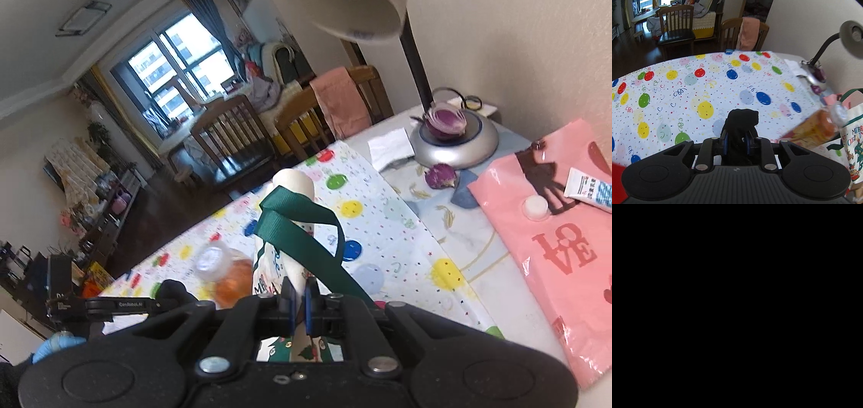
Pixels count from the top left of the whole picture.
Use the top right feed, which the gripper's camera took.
1. Which is farther out, the blurred orange bottle at [821, 125] or pixel [663, 29]? Answer in a sentence.
I'd go with pixel [663, 29].
2. Depth to pixel [655, 30], please. Tell me briefly.
143.5 cm, roughly.
3. From the camera, how far is pixel [711, 133]? Tell me briefly.
Looks like 26.9 cm.
4. So how far is the blurred orange bottle at [821, 125] from pixel [655, 30]? Answer in a sentence.
I'd say 247.7 cm.
5. What distance separates pixel [809, 115] from the camera? Tell me briefly.
Looks like 36.5 cm.
